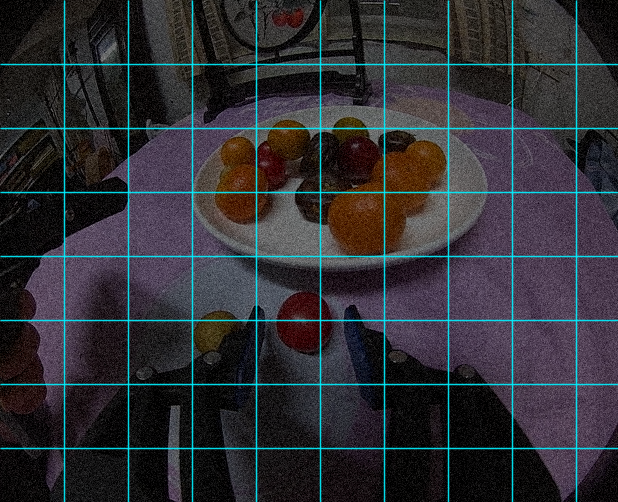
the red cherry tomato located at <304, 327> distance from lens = 11 cm
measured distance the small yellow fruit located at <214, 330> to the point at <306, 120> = 26 cm
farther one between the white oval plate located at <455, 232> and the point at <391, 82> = The point at <391, 82>
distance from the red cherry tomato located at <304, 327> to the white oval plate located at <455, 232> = 9 cm
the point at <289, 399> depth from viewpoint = 10 cm
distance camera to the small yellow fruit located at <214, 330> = 11 cm
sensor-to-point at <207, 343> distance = 11 cm
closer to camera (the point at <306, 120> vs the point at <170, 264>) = The point at <170, 264>
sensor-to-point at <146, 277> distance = 17 cm
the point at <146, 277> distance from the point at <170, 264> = 3 cm
